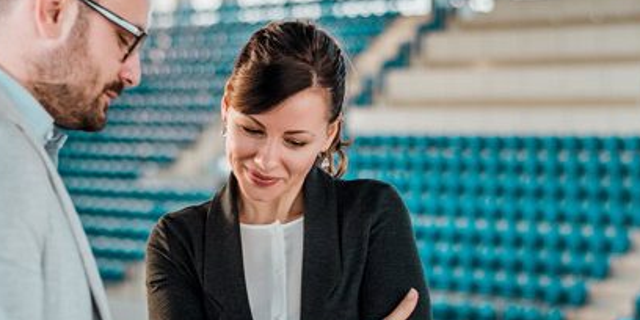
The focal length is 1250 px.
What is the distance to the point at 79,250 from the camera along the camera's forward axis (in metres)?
1.04

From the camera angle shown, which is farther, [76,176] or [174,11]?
[174,11]

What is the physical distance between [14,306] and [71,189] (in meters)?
15.3

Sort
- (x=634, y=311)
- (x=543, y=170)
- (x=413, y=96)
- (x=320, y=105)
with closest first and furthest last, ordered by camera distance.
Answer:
(x=320, y=105), (x=634, y=311), (x=543, y=170), (x=413, y=96)

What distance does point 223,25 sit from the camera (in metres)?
18.7

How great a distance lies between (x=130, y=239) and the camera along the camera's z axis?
555 inches

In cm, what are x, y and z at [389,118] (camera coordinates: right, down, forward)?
(78, -46, 1393)

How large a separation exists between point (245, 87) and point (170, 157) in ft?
47.5

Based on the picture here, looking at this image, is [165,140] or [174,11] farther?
[174,11]

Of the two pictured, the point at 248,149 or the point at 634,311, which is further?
the point at 634,311

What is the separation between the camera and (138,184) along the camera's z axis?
50.7ft

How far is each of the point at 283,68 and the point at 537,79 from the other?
1218 centimetres

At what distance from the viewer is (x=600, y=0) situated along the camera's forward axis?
14631 mm

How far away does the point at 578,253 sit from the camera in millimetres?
10534

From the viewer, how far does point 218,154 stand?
15507 millimetres

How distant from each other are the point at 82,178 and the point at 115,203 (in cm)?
129

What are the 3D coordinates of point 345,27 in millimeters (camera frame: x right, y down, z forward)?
(347, -1776, 16775)

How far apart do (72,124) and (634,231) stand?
1003 cm

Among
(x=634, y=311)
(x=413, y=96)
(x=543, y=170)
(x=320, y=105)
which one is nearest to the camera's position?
(x=320, y=105)

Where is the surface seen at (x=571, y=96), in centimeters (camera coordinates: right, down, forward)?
(261, -66, 1297)

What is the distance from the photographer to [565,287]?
32.9ft

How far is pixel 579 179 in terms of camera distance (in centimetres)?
1136

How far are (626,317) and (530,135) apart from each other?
127 inches
